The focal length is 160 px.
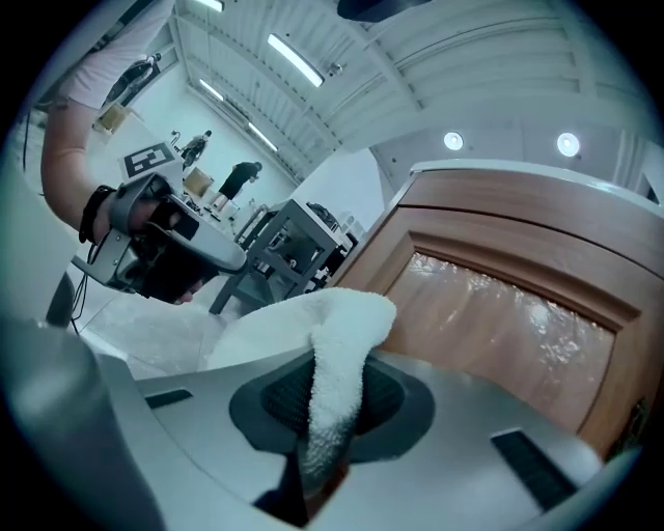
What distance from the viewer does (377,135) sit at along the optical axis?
6.825 ft

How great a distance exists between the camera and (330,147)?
9.908 ft

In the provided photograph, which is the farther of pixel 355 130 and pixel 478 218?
pixel 355 130

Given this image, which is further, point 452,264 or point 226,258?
point 226,258

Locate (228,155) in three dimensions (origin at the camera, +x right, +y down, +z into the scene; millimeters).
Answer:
(-3575, -3749, 3990)

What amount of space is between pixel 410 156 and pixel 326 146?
3.662m

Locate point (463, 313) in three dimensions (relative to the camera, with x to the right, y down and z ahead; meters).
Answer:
(0.087, 0.032, 0.087)

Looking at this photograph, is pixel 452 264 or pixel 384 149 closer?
pixel 452 264

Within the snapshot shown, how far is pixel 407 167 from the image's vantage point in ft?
18.148

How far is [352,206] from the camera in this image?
3.993 m

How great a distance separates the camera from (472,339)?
7.3 centimetres

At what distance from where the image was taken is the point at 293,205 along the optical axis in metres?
0.805

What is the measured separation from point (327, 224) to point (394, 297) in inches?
96.89

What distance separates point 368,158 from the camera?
3767 millimetres

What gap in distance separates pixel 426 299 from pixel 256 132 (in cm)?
594.7

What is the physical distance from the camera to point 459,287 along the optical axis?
9.8cm

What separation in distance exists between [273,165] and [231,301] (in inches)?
223.57
